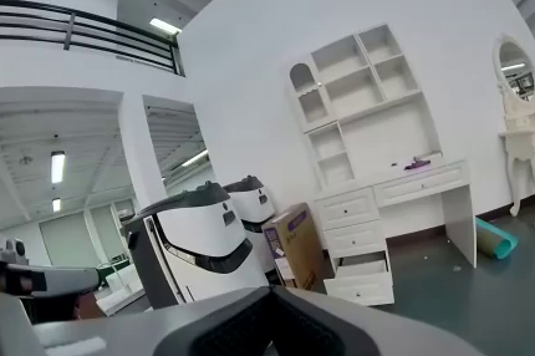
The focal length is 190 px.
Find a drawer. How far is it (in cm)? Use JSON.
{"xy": [350, 209], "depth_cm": 115.4}
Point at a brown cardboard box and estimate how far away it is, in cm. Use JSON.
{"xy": [291, 235], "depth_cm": 139.9}
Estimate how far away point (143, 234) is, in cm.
90.3
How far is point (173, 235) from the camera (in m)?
0.880
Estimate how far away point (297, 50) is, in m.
1.565
